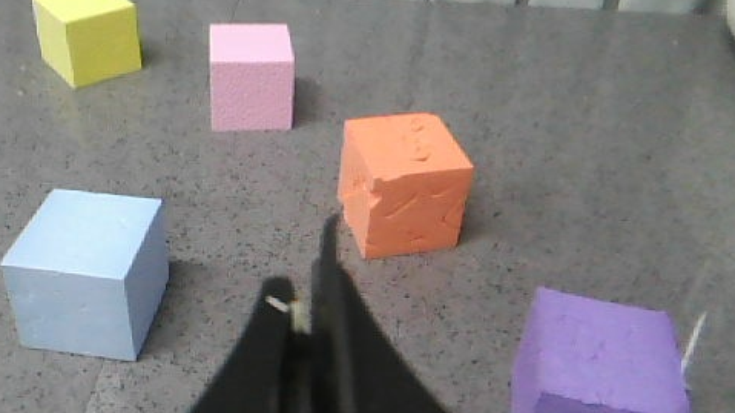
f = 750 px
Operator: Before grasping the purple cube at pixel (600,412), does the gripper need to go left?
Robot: no
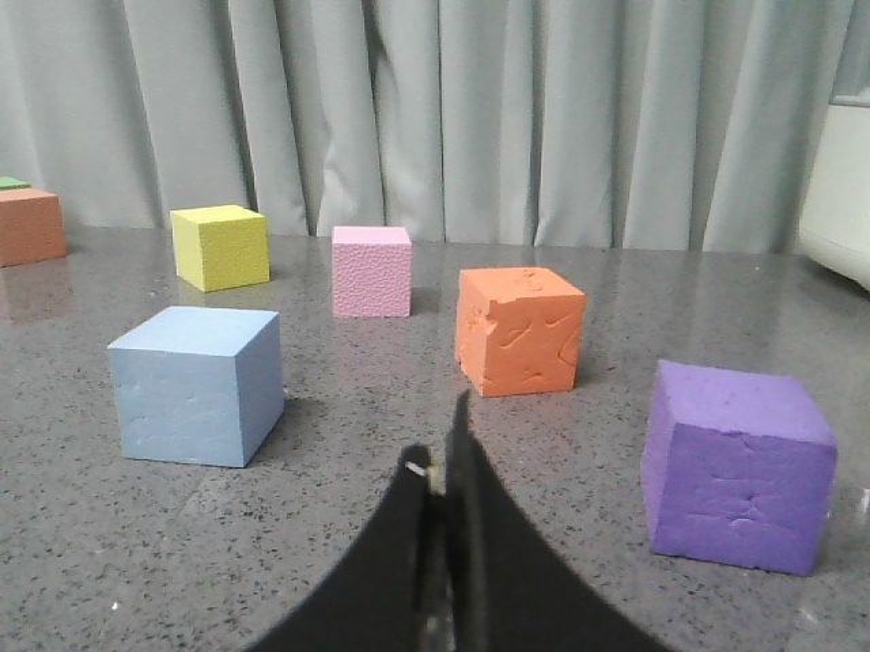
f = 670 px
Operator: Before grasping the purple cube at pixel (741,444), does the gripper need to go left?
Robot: no
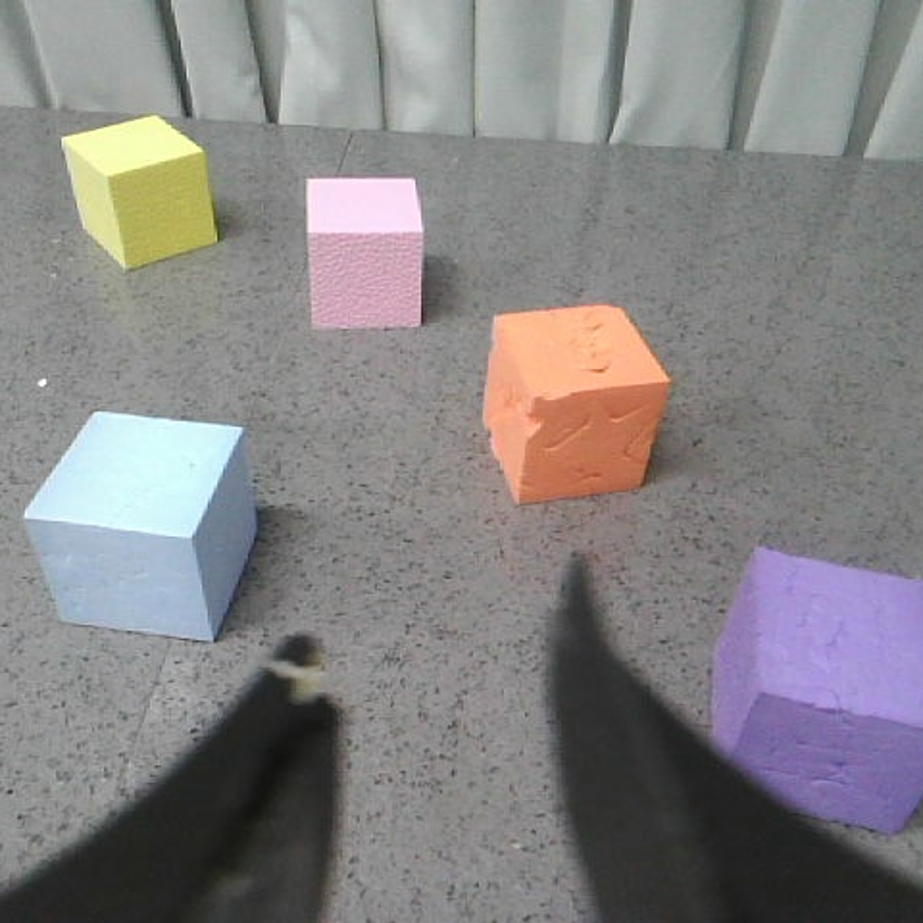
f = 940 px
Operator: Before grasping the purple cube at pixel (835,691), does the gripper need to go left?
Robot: no
